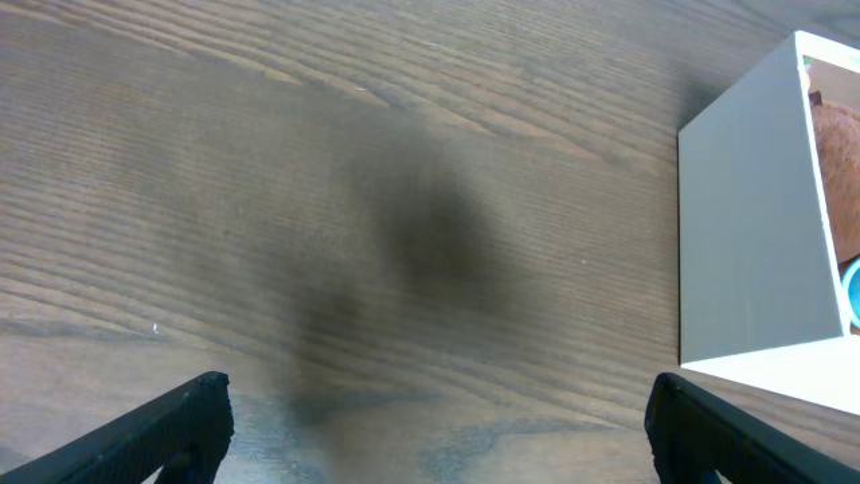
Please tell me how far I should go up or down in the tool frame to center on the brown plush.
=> Should be 0.026 m up.
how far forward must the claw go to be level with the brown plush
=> 0.187 m.
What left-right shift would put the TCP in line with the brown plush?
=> Roughly 0.233 m to the right.
